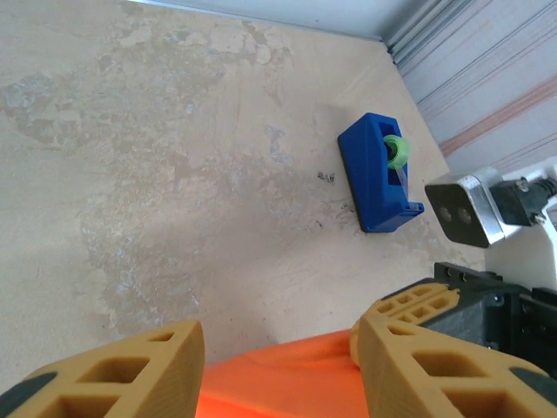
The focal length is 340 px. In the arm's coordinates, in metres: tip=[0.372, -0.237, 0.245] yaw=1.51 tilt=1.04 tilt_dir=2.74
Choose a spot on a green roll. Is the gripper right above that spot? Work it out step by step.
Green roll: pixel (396, 152)
Spot straight below the gripper: (133, 367)
Gap right in the image ≈ 0.264 m
Gap up in the image ≈ 0.261 m
Image right, in the arm's axes = (cos(yaw), sin(yaw)) = (cos(1.51), sin(1.51)) = (0.061, 0.998)
Image up, in the arm's axes = (-sin(yaw), cos(yaw)) = (-0.998, 0.061)
Move = gap right * image right + gap up * image up = 0.264 * (0.061, 0.998) + 0.261 * (-0.998, 0.061) = (-0.244, 0.279) m
Goal = tip + move = (0.372, -0.237) + (-0.244, 0.279) = (0.128, 0.042) m
Distance to move = sqrt((-0.244)^2 + 0.279^2) = 0.371 m
Lined up (within 0.02 m)? 0.371 >= 0.02, so no
